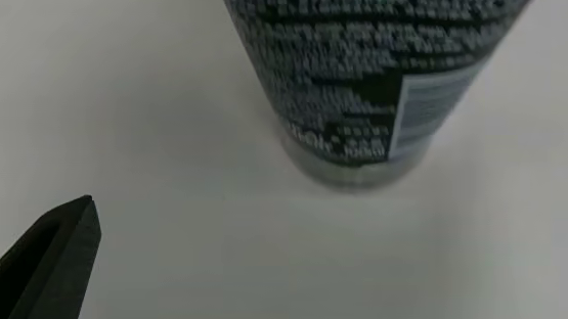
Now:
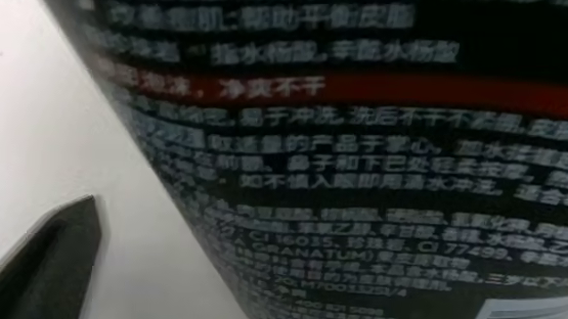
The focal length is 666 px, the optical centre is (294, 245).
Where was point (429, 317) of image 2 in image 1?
[376, 92]
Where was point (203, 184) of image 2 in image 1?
[259, 15]
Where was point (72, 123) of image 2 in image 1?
[148, 17]
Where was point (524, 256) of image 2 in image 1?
[416, 47]
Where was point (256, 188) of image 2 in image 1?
[284, 15]
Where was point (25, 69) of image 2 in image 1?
out of view
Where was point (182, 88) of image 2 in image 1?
out of view
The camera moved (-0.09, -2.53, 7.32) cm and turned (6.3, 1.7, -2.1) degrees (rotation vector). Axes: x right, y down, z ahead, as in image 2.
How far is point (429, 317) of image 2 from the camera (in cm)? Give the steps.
Same point in image 1: (376, 92)
Lens distortion: small
Without the rotation = (376, 92) rotated by (-6.3, -1.7, 2.1) degrees = (359, 171)
Shift in y = 171 - 317 = -146 px
Pixels from centre = 171 - 245 = -74 px
Depth = (focal length × move down - pixels from centre × move ahead) / shift = (666 × (-2.53) - (-74) × 7.32) / (-146) = (-1684.98 - (-541.68)) / (-146) = -1143.3 / (-146) = 7.8 cm
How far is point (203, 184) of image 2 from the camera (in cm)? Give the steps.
Same point in image 1: (259, 15)
Lens distortion: small
Without the rotation = (259, 15) rotated by (-6.3, -1.7, 2.1) degrees = (247, 92)
Shift in y = 92 - 184 = -92 px
Pixels from centre = 92 - 245 = -153 px
Depth = (focal length × move down - pixels from centre × move ahead) / shift = (666 × (-2.53) - (-153) × 7.32) / (-92) = (-1684.98 - (-1119.96)) / (-92) = -565.02 / (-92) = 6.1 cm
